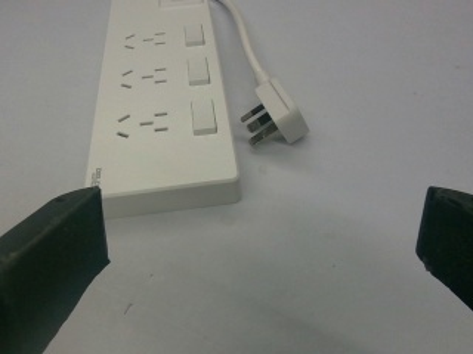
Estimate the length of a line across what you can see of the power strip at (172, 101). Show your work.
Real span: about 8.3 cm
Endpoints: (96, 111), (224, 95)
Apparent span = sqrt((224 - 96)^2 + (111 - 95)^2) = 129 px
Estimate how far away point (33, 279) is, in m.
0.06
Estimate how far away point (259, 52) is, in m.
0.27
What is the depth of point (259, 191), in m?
0.20
